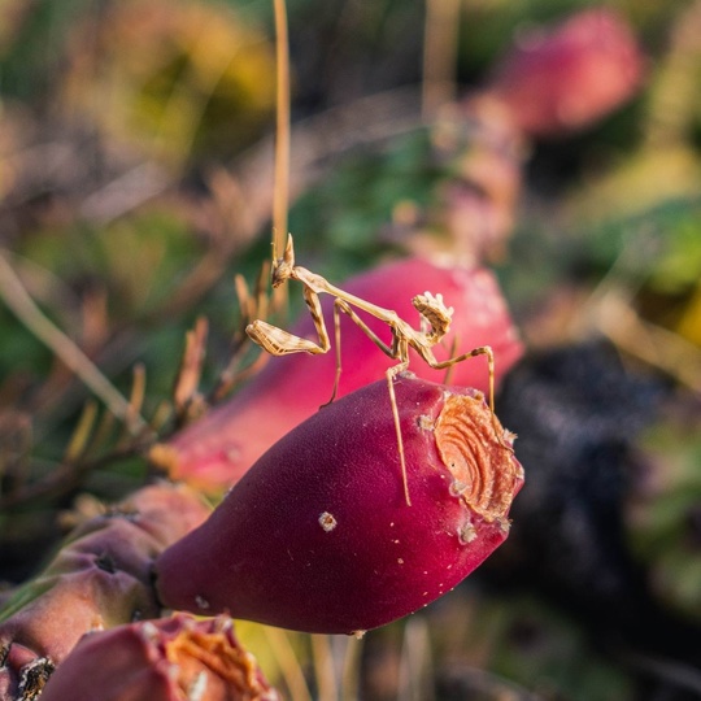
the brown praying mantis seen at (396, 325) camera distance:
22 centimeters.
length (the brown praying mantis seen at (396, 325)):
3 centimeters.
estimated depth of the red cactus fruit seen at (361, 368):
24 centimeters.
